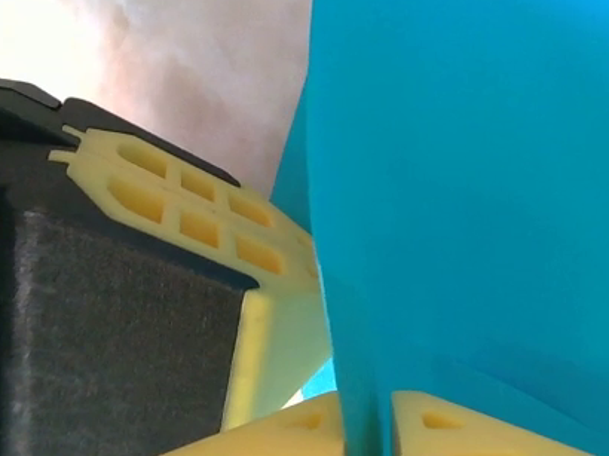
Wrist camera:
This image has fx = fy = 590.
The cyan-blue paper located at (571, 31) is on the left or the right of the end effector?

The answer is right.

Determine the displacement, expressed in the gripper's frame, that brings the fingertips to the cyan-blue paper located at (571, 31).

It's 3.5 cm to the right, 5.4 cm up and 3.6 cm forward.

